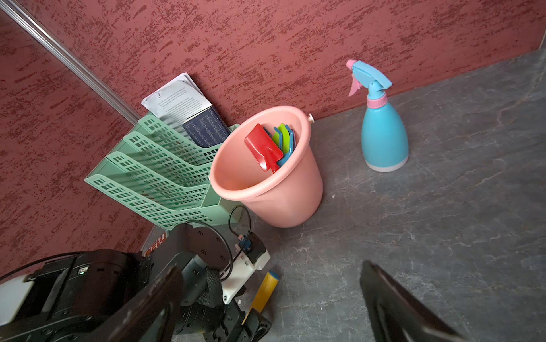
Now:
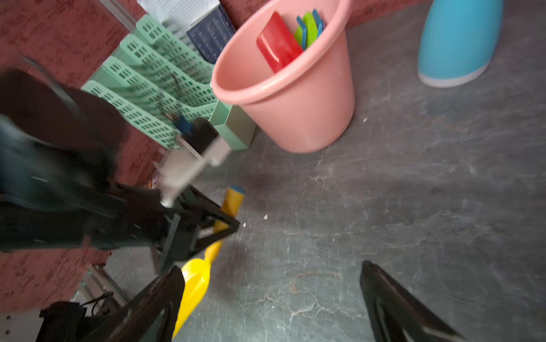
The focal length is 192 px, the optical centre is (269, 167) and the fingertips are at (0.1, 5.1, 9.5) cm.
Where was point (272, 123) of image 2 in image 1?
[263, 209]
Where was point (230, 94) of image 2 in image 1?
[229, 193]
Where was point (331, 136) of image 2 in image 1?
[309, 212]
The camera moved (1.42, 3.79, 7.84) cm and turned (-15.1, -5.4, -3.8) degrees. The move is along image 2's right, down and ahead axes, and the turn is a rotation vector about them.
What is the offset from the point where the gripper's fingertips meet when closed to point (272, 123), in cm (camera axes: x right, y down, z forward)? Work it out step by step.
In image 1: (263, 209)
Lens distortion: small, but non-square pixels can throw off triangulation
Depth by eye ≈ 29.2 cm
Right of the camera ≈ 0.4 cm
Down from the camera ≈ -6.3 cm
Offset = (right, down, depth) − fingertips = (0.4, -6.3, 29.2) − (0.1, 5.1, 9.5) = (0.3, -11.4, 19.7) cm
Is that point where the fingertips would close? no
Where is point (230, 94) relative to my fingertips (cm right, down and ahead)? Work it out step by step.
In image 1: (229, 193)
Lens distortion: small, but non-square pixels can throw off triangulation
Depth by eye ≈ 24.4 cm
Right of the camera ≈ -5.0 cm
Down from the camera ≈ -8.6 cm
Offset = (right, down, depth) − fingertips = (-5.0, -8.6, 24.4) − (0.1, 5.1, 9.5) = (-5.1, -13.7, 14.9) cm
Is that point where the fingertips would close? no
